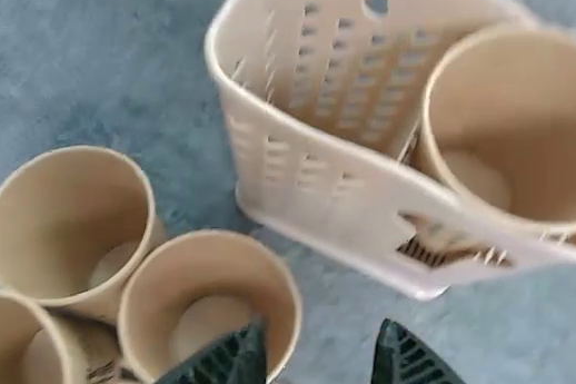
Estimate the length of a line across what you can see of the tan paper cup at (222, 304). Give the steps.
Actual size ≈ 7.5 cm
Edge pixels: (121, 307), (300, 303)
Size in pixels = √((300 − 121)² + (307 − 303)²) = 179 px
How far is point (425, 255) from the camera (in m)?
0.245
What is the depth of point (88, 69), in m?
0.322
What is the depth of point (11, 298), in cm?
20.5
